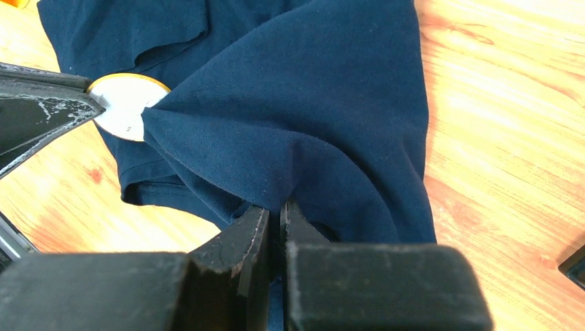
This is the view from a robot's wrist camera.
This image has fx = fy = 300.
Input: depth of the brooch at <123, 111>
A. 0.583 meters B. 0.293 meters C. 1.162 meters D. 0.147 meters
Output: D
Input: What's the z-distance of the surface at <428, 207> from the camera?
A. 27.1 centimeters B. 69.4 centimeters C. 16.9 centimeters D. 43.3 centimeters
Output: C
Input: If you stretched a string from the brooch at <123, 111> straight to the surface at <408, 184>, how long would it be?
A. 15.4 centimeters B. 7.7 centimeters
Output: A
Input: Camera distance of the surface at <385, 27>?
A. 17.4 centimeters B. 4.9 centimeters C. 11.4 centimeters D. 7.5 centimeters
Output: A
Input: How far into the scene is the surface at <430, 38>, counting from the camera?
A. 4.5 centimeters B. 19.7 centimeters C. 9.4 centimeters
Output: B
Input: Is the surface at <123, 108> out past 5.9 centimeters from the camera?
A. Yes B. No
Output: A
